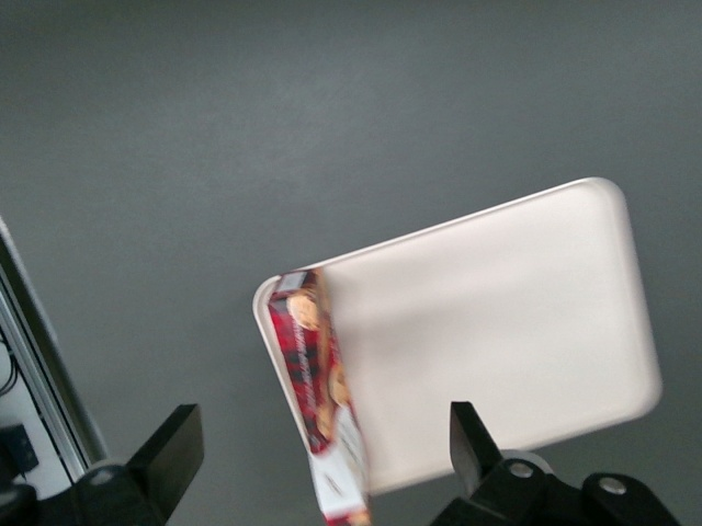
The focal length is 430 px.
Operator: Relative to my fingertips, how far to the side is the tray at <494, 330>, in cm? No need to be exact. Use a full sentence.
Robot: Lining my fingers up with the tray at <494, 330> takes a sideways move of 15 cm right.
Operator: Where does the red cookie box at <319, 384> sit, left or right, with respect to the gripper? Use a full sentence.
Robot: Compared with the jaws, the red cookie box at <319, 384> is off to the left.
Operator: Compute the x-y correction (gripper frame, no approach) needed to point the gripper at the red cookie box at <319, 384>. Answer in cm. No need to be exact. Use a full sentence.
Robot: To center the red cookie box at <319, 384> on the tool axis, the gripper moves 1 cm left and 5 cm down.
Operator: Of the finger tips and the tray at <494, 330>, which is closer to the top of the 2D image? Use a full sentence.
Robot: The tray at <494, 330> is nearer the top of the 2D image than the finger tips.
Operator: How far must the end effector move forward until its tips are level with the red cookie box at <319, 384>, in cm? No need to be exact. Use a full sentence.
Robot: The gripper's remaining advance to be level with the red cookie box at <319, 384> is 13 cm.
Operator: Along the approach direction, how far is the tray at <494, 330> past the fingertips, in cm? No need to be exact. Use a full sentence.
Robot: Along the gripper's pointing direction, the tray at <494, 330> lies ahead of the fingertips by 25 cm.
